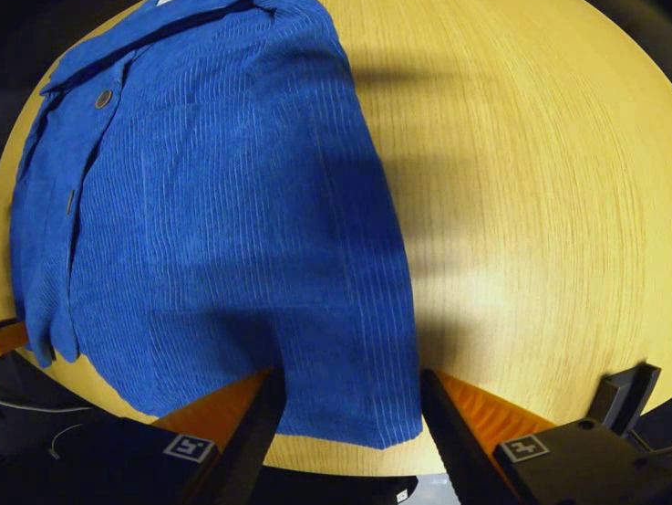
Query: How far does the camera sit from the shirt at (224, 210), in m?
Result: 0.140
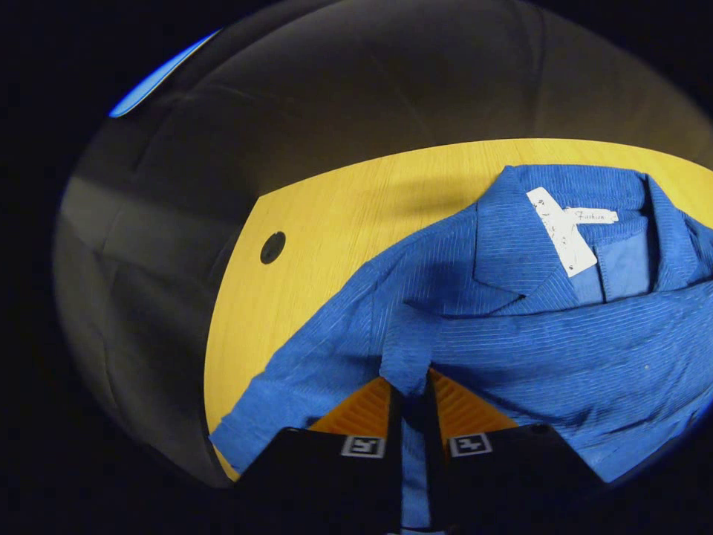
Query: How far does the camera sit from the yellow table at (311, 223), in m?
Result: 0.322
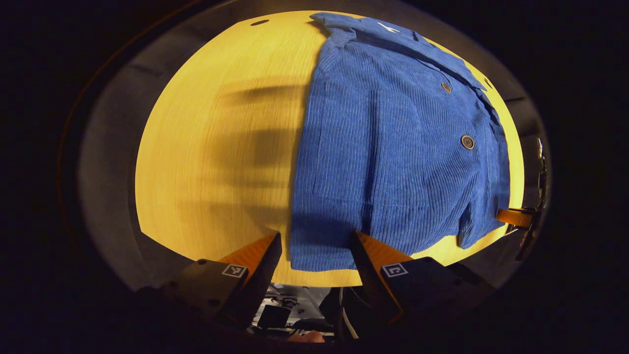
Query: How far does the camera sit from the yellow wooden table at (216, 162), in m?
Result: 0.150
